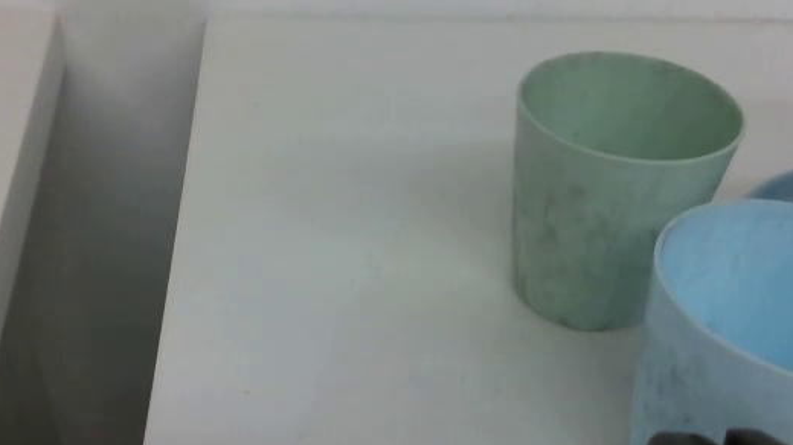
Prompt: Moving sideways, through which edge could the green cup near (626, 136) leave the frame after the shorter trip: left or right?
Response: Right

Prompt: A point one quarter of the way from the green cup near (626, 136) toward the light blue cup near (748, 296) lies on which side of the green cup near (626, 136), right or left?
Response: Right

